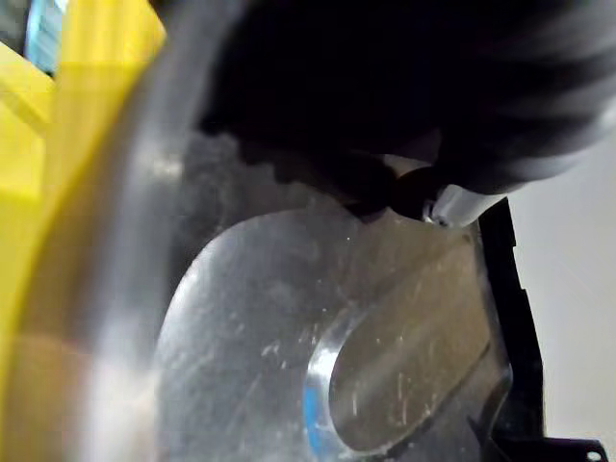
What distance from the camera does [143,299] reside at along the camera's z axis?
62 millimetres

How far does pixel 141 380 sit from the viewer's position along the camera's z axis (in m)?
0.059

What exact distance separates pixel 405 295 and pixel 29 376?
0.360ft

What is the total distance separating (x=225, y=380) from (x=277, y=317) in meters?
0.020

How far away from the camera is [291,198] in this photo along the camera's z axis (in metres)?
0.088

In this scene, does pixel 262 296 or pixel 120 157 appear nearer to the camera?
pixel 120 157

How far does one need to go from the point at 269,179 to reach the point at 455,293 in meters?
0.111

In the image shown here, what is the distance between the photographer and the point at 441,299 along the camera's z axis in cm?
13.8

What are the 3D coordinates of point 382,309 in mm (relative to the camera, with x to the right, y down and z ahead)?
(25, 23, 112)

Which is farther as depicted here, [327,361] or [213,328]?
[327,361]

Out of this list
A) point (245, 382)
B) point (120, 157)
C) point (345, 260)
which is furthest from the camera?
point (345, 260)

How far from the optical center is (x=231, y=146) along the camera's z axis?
0.249 feet

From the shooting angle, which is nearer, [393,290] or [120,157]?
[120,157]

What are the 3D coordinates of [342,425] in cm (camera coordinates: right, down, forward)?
(0.9, 5.8, 9.9)

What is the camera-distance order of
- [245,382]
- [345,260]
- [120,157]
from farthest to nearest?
[345,260] → [245,382] → [120,157]

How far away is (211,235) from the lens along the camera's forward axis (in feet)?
0.245

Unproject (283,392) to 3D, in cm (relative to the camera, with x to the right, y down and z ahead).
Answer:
(-0.9, 4.0, 8.5)

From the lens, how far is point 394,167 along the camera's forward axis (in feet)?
0.345

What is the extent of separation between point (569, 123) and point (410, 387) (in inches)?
4.31

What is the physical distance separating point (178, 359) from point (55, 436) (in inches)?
0.95

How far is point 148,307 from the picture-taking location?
0.063 meters

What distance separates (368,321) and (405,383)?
0.036m

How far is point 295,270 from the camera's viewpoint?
0.292ft
